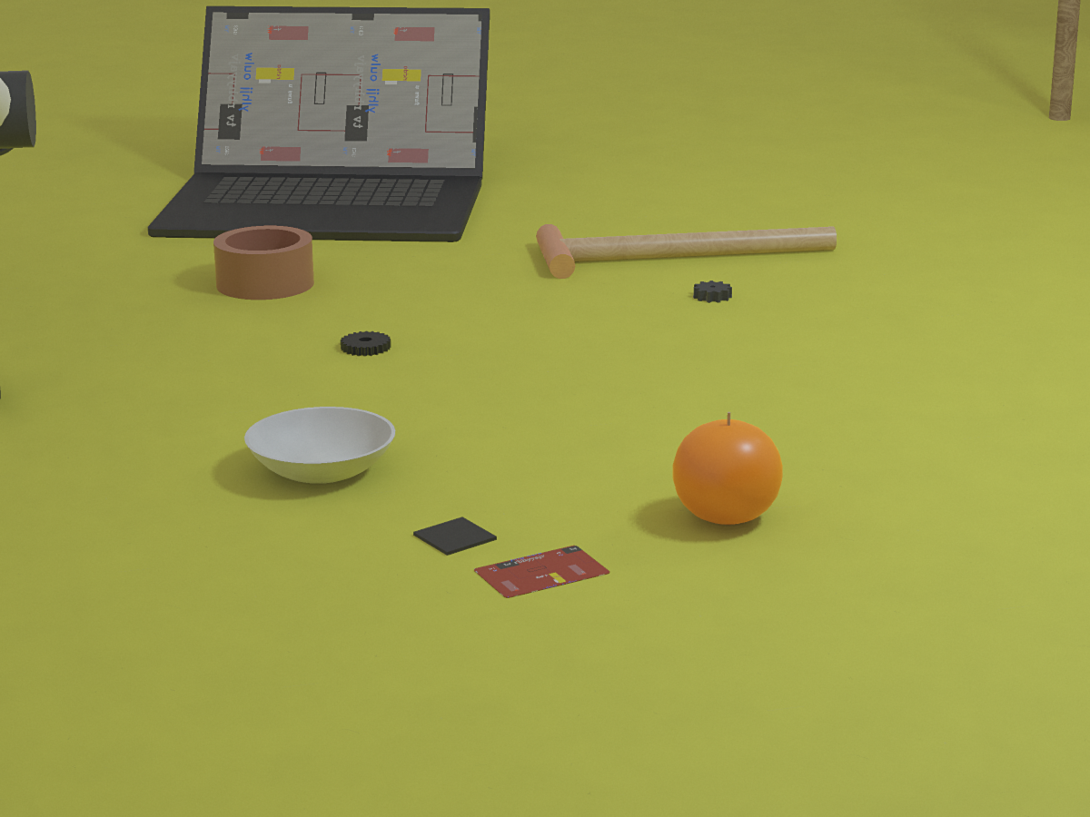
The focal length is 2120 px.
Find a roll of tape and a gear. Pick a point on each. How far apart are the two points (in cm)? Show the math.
Roll of tape: at (263, 262), depth ≈ 211.7 cm
Gear: at (712, 291), depth ≈ 211.3 cm
Difference in the image plane ≈ 44.8 cm
Depth difference = 211.7 - 211.3 = 0.4 cm
Straight-line distance = sqrt(difference in the image plane^2 + depth difference^2) = sqrt(44.8^2 + 0.4^2) = 44.8 cm
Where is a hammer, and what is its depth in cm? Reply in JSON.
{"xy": [676, 245], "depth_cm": 223.8}
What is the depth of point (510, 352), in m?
1.982
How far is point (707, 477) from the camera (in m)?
1.581
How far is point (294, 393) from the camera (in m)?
1.887
